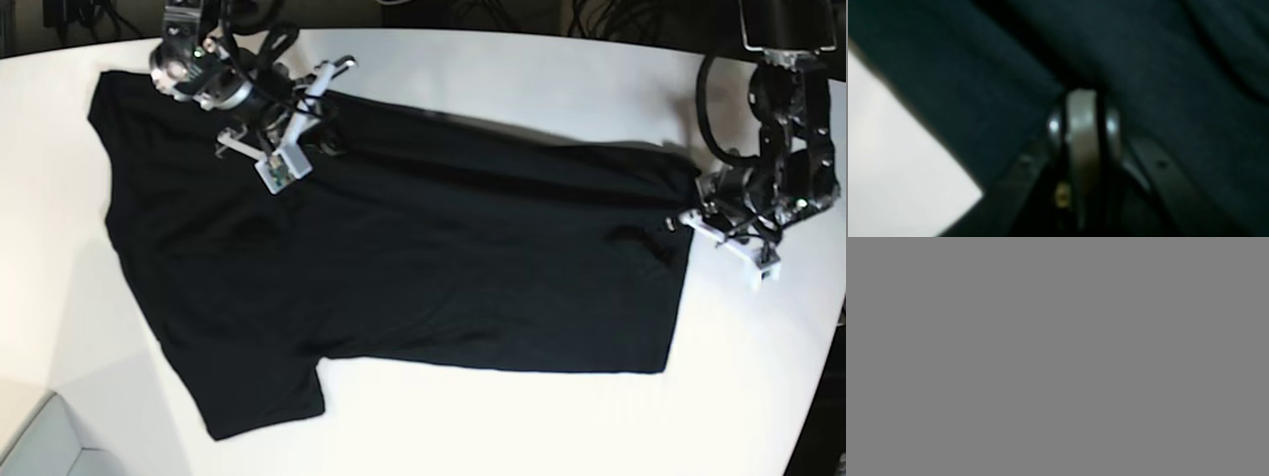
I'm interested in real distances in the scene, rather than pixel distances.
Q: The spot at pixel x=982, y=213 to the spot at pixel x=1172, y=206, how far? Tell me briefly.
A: Close to 39 millimeters.
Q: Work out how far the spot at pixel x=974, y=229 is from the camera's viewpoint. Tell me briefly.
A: 63 millimeters or so.
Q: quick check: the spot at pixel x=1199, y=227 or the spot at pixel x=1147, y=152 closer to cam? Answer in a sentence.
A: The closer one is the spot at pixel x=1199, y=227.
